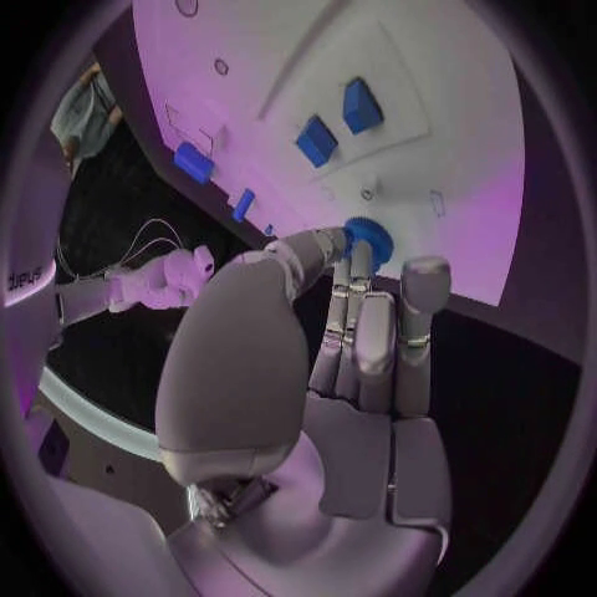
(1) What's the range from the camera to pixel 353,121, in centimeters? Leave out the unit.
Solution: 6.2
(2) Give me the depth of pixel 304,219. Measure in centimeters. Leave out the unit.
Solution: 24.3
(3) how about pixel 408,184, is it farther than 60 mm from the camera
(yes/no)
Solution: yes
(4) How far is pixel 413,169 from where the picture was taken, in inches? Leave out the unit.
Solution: 3.3
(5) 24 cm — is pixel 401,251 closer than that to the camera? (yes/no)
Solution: yes
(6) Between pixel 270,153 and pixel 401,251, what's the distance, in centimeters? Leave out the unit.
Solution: 16.6
